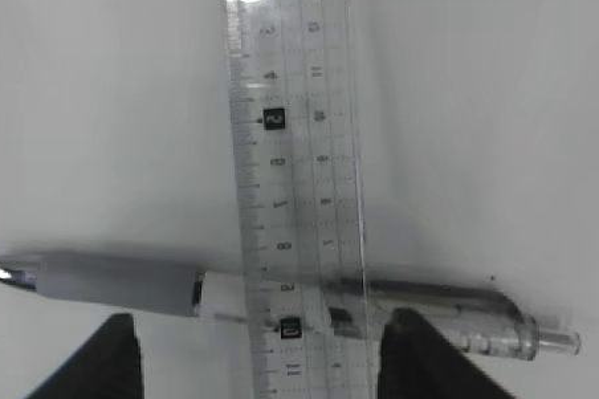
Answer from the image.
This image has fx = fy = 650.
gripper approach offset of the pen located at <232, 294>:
35 mm.
